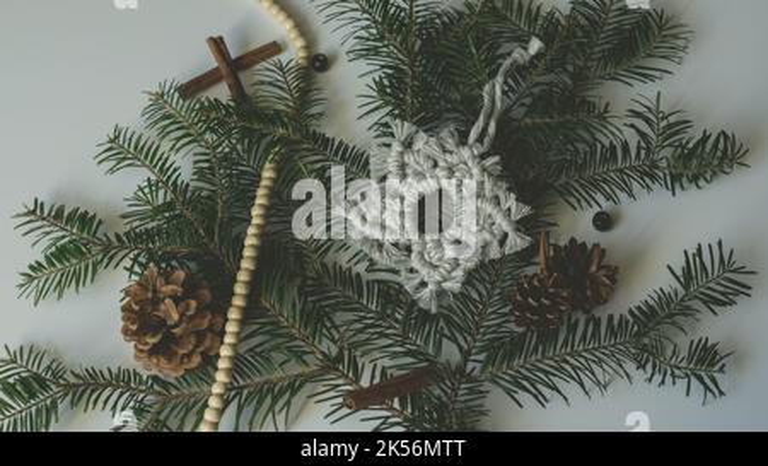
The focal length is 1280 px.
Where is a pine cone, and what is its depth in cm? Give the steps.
Position in the image: (171, 321)
Edge pixels: (149, 268), (192, 369)
Size in pixels = sqrt((192 - 149)^2 + (369 - 268)^2) = 110 px
Real size ≈ 7.3 cm
Depth = focal length * real size / size in pixels = 1280 * 7.3 / 110 = 84.9 cm
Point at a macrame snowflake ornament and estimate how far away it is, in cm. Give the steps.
Position in the image: (465, 202)
Edge pixels: (403, 284), (533, 41)
Size in pixels = sqrt((533 - 403)^2 + (284 - 41)^2) = 276 px
Real size ≈ 18.3 cm
Depth = focal length * real size / size in pixels = 1280 * 18.3 / 276 = 84.9 cm
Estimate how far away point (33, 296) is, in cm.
89.1
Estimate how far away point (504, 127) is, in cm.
88.5
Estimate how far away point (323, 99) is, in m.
0.916
